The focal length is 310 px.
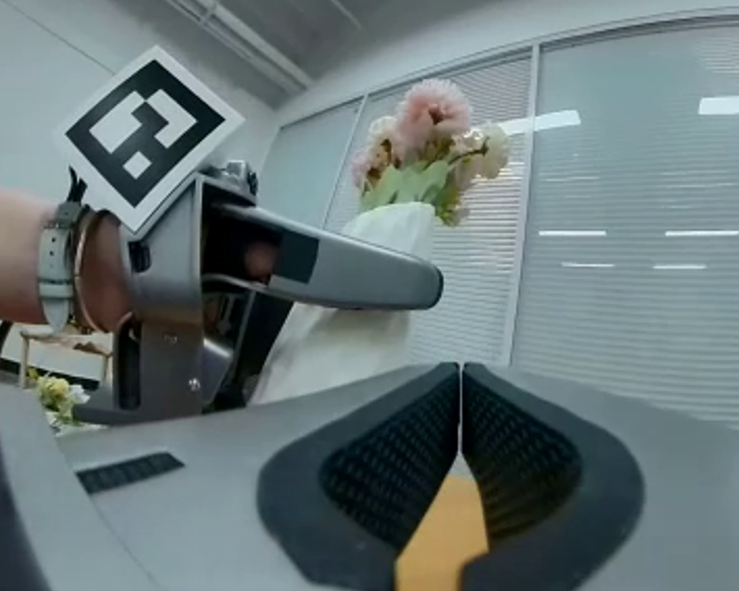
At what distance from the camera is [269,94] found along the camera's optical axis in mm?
2565

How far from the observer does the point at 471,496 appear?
673 mm

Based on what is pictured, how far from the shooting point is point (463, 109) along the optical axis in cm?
20.1

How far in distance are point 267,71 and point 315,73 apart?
40.5 centimetres

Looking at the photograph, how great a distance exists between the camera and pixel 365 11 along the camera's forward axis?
2.088 metres

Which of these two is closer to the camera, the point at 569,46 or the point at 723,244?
the point at 723,244

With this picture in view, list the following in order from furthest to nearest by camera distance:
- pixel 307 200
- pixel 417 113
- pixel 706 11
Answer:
pixel 307 200, pixel 706 11, pixel 417 113

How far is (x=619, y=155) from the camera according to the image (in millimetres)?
698

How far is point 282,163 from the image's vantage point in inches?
88.46

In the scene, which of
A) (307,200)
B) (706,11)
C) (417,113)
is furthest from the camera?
(307,200)

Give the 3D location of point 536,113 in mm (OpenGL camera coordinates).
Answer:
(602, 675, -922)

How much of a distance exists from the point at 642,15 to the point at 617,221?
0.938 metres

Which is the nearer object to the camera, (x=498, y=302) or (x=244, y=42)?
(x=498, y=302)

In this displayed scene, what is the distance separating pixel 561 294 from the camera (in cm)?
81.1

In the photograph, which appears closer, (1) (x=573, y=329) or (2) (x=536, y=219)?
(1) (x=573, y=329)

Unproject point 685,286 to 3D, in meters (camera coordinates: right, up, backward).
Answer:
(0.800, -0.027, -0.559)

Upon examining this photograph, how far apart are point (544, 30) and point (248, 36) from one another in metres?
2.072

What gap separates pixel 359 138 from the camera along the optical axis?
1.647 meters

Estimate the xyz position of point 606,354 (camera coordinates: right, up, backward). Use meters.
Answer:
(0.616, -0.196, -0.704)

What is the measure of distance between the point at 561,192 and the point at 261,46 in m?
2.391

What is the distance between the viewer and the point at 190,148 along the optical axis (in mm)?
123

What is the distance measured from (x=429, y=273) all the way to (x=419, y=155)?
10.6cm

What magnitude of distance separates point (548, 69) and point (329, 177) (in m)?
1.281
